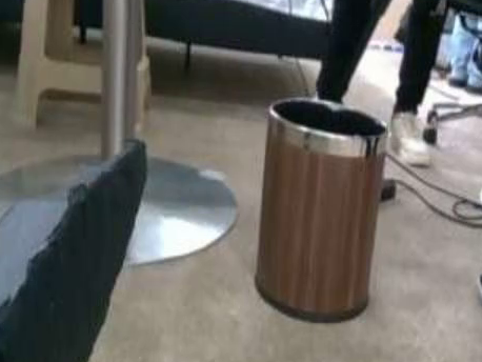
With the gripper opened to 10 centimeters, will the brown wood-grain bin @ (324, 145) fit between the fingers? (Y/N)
N
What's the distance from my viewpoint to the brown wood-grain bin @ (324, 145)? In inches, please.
34.8 inches
